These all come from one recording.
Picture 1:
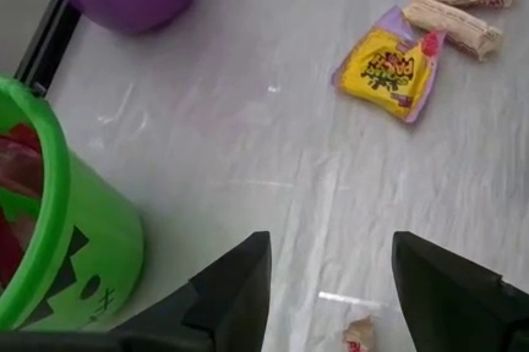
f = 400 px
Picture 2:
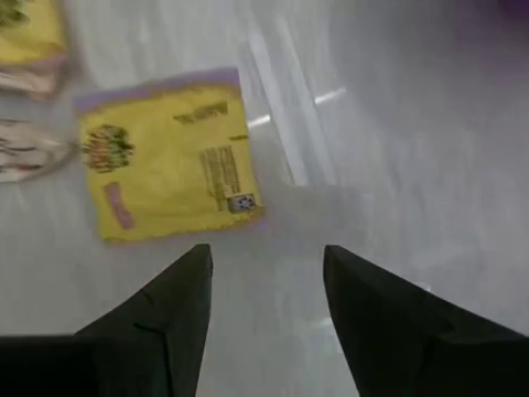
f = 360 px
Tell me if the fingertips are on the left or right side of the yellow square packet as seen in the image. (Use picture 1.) left
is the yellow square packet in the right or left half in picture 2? left
